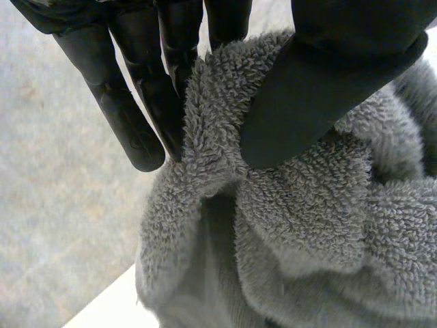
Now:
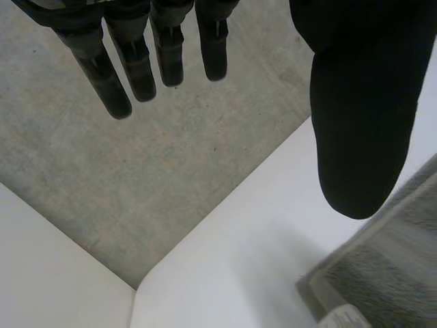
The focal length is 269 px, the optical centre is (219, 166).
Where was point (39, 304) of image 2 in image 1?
out of view
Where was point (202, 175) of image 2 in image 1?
[129, 225]
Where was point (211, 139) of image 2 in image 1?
[142, 188]
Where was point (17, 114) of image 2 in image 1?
out of view
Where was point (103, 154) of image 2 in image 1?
[18, 196]
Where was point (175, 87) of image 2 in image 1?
hidden
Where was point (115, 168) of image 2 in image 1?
[31, 213]
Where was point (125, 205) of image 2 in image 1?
[37, 255]
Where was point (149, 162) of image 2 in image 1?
[72, 209]
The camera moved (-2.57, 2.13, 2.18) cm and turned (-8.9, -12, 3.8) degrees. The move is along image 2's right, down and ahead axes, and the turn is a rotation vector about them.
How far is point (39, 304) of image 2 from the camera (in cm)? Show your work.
Match in image 1: out of view, so can't triangulate
Depth by eye ≈ 38.6 cm
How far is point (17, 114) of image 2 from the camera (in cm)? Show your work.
Match in image 1: out of view, so can't triangulate
Depth by eye ≈ 52.5 cm
